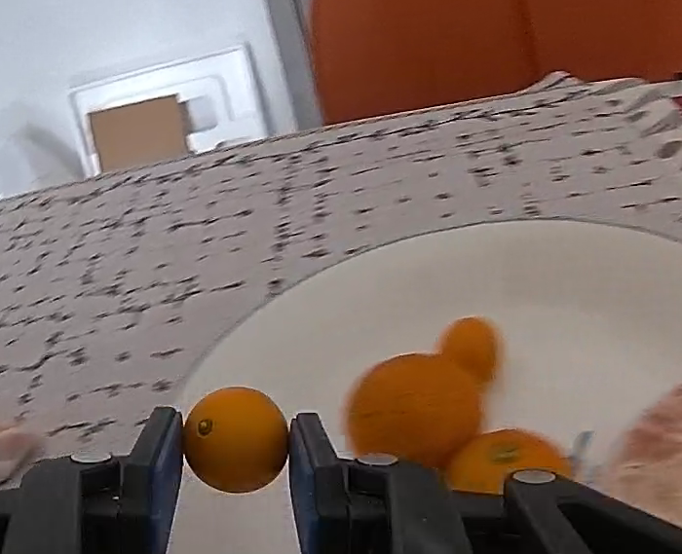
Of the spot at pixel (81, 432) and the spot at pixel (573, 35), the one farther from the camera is the spot at pixel (573, 35).
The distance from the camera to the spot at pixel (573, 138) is 384mm.
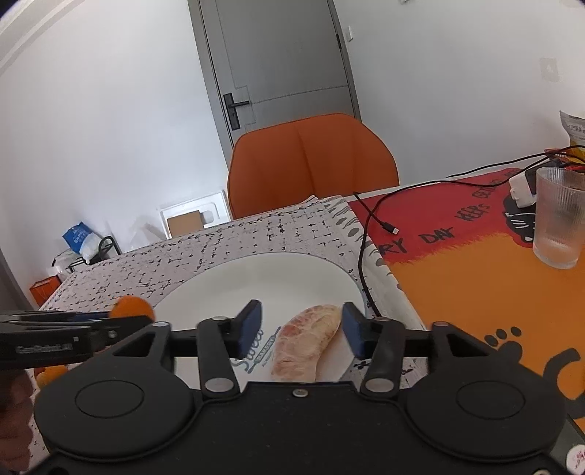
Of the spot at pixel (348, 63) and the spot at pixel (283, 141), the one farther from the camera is the spot at pixel (348, 63).
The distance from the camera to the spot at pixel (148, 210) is 1617mm.
